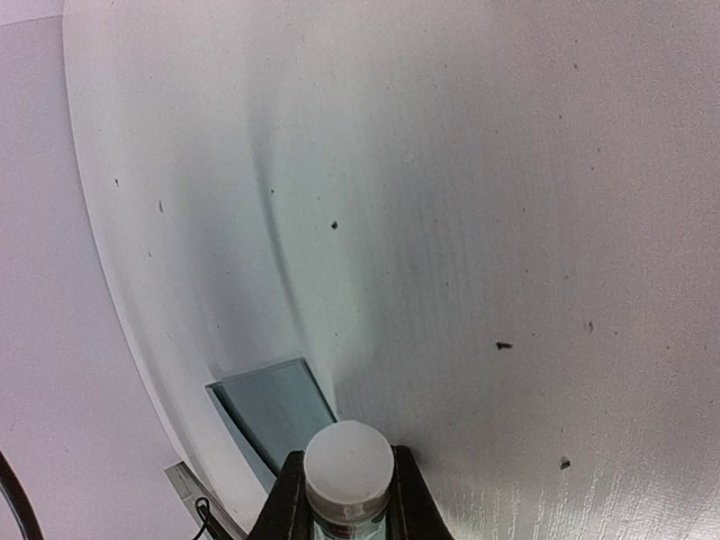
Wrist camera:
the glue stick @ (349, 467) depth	2.7 inches.
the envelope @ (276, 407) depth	5.3 inches.
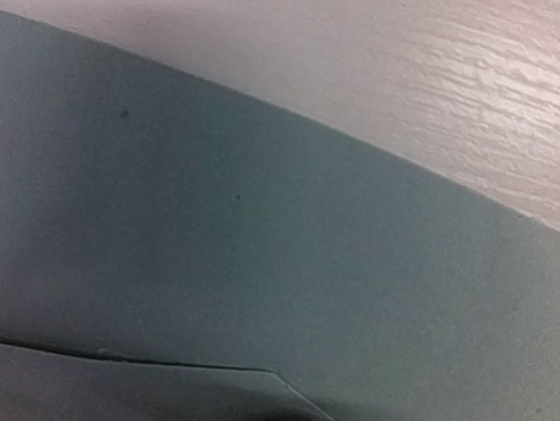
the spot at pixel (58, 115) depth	3.3 inches.
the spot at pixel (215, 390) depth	3.7 inches.
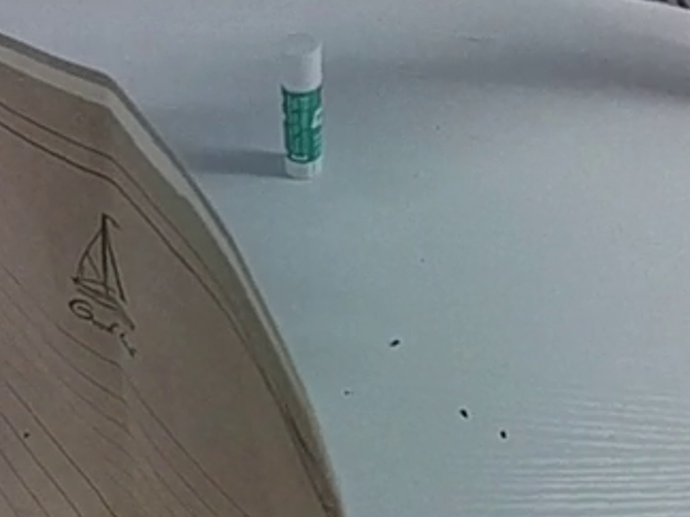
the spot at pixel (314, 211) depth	14.6 inches.
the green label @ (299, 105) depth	13.7 inches.
